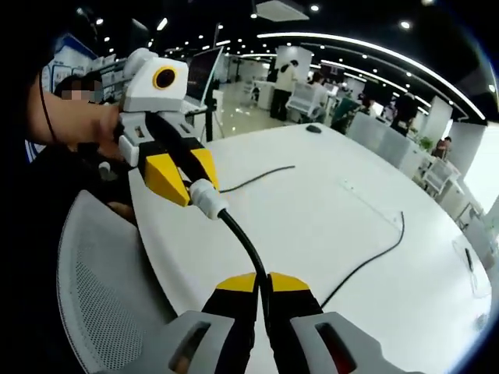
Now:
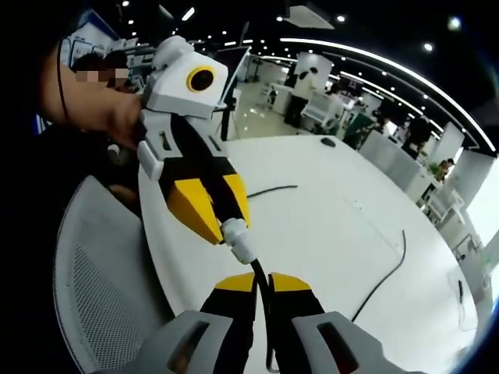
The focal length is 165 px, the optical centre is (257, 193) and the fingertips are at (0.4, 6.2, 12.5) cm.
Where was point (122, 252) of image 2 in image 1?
[121, 259]
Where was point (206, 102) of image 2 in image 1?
[172, 96]
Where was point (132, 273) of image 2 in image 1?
[132, 277]
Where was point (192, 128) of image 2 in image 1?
[163, 120]
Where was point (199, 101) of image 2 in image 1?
[166, 97]
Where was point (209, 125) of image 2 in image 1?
[180, 116]
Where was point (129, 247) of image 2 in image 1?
[128, 254]
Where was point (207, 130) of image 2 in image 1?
[177, 120]
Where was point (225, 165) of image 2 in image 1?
[193, 143]
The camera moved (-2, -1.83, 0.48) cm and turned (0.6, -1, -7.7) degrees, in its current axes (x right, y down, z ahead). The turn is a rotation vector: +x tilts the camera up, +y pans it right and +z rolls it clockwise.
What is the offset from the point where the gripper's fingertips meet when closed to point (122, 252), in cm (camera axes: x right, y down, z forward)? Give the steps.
Match in image 1: (121, 259)
Lens distortion: too large to triangulate
Depth ≈ 20.2 cm
Right of the camera ≈ -23.3 cm
Down from the camera ≈ 10.3 cm
Offset = (right, down, depth) - fingertips = (-23.3, 10.3, 20.2) - (0.4, 6.2, 12.5) = (-23.7, 4.1, 7.7) cm
Would closing now pinch that exact spot? no
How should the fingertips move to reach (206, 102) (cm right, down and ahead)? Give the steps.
Match in image 1: (172, 96)
Lens distortion: too large to triangulate
Depth ≈ 14.5 cm
Right of the camera ≈ -5.2 cm
Down from the camera ≈ -9.4 cm
Offset = (right, down, depth) - fingertips = (-5.2, -9.4, 14.5) - (0.4, 6.2, 12.5) = (-5.6, -15.6, 2.0) cm
Would closing now pinch that exact spot? no
